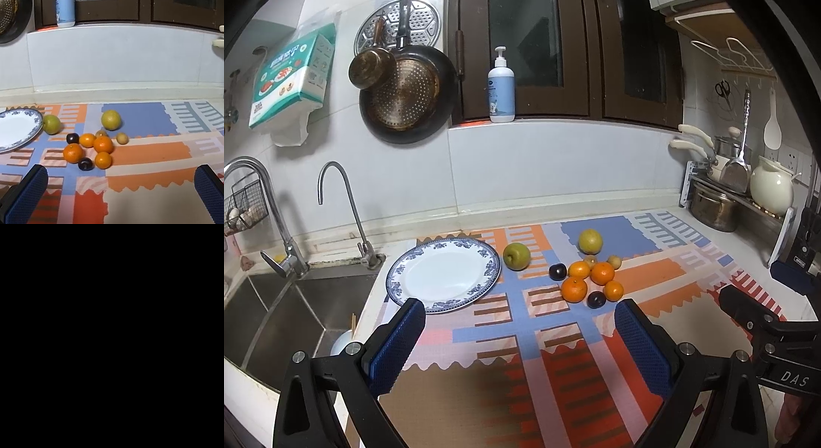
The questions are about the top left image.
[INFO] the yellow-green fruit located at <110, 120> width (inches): 2
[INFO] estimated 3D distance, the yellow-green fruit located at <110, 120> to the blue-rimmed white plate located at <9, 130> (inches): 11
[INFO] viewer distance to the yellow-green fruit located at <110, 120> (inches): 17
